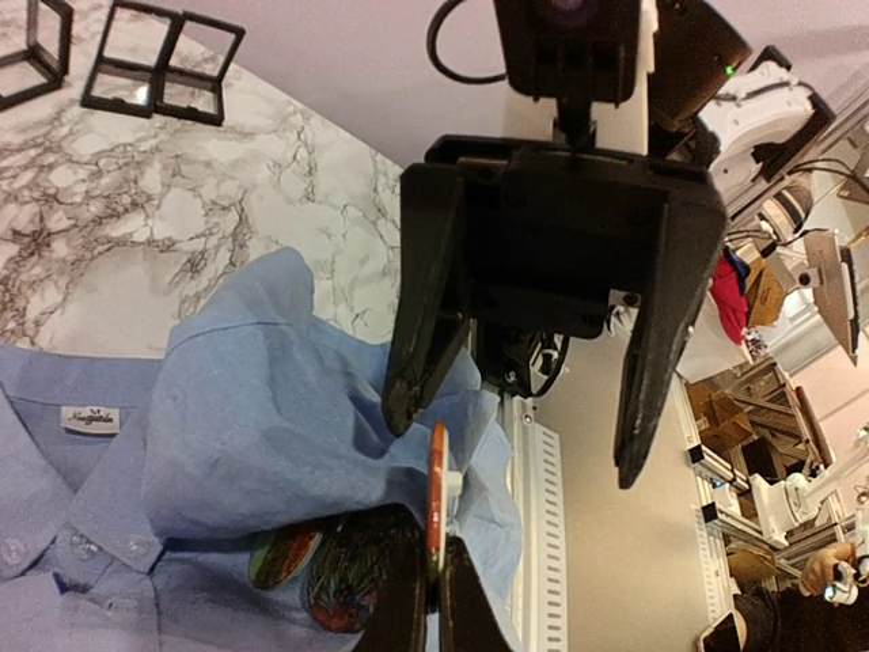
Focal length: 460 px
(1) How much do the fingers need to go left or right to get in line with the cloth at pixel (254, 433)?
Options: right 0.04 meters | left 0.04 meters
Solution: left 0.04 meters
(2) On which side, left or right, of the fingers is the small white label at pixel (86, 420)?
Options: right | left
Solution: left
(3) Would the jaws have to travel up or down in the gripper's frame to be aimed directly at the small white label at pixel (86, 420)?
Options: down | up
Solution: down
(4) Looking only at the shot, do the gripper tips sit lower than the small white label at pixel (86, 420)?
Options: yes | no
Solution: yes
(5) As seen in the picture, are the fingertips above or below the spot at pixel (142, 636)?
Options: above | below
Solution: above
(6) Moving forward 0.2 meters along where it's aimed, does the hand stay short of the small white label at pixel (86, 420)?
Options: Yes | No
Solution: No
